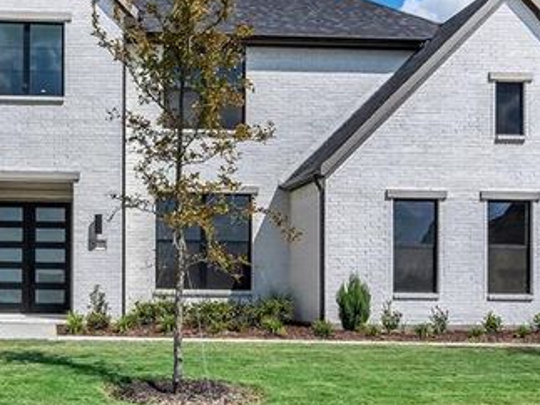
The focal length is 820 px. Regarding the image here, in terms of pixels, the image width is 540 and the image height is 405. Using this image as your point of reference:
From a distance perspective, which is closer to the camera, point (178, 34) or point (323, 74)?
point (178, 34)

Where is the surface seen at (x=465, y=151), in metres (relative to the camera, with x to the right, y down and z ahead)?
(4.09, -1.15, 19.04)

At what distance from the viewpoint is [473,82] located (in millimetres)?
19101

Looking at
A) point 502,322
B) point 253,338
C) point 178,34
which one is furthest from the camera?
point 502,322

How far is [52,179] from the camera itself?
57.2ft

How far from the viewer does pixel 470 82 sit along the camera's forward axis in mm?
19086

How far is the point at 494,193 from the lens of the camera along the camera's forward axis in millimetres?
19151

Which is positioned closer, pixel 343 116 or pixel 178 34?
pixel 178 34

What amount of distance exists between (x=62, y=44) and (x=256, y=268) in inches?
266

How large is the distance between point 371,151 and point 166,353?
7218 mm

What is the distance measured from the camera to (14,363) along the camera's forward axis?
37.7ft

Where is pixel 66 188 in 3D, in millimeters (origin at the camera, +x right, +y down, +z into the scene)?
(-4528, -303, 17932)

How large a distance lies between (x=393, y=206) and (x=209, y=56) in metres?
9.36

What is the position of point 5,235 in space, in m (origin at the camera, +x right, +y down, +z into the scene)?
(-5.96, 0.77, 18.06)

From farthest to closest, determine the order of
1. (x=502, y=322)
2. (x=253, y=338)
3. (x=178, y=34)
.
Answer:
(x=502, y=322), (x=253, y=338), (x=178, y=34)

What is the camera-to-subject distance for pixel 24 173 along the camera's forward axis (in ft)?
56.1

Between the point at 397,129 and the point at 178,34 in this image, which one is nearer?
the point at 178,34

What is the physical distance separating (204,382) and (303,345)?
15.7 feet

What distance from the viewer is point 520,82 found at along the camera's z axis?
19.4 metres

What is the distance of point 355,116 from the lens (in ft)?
64.1

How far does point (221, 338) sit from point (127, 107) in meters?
5.50

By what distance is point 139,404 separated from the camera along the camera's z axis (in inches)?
369

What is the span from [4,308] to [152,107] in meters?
5.75
